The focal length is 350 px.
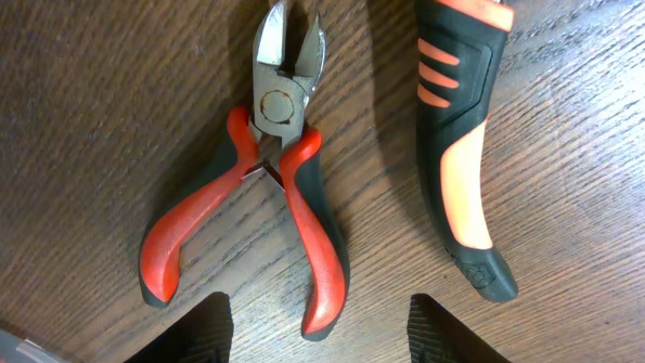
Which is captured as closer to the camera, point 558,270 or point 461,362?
point 461,362

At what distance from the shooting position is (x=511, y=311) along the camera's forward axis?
131 mm

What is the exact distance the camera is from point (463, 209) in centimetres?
8.7

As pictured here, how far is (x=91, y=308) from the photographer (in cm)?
14.6

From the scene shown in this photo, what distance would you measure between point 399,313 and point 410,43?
0.325 ft

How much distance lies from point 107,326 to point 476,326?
0.16 m

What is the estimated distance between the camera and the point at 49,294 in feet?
0.47

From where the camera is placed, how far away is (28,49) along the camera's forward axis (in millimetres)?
89

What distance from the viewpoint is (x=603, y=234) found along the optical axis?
110 millimetres

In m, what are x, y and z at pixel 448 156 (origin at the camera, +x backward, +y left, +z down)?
(-0.080, -0.028, -0.006)

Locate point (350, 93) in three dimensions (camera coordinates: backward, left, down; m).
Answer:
(-0.090, -0.007, -0.022)

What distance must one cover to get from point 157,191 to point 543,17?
4.49 inches

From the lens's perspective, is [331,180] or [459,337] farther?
[331,180]

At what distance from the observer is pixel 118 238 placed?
4.86 inches

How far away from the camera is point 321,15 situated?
0.265 feet

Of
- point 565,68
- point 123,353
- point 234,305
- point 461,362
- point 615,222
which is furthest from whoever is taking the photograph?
point 123,353

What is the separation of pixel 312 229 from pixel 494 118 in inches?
2.23

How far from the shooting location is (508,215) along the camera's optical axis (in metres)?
0.11

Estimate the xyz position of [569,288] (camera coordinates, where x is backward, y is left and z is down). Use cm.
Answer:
(-12.3, -8.6, 3.8)

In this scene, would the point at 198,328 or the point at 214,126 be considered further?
the point at 214,126

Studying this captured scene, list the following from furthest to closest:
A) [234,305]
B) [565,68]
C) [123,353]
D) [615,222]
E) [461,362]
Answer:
[123,353], [234,305], [615,222], [565,68], [461,362]

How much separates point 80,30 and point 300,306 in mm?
112

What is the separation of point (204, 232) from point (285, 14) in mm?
76
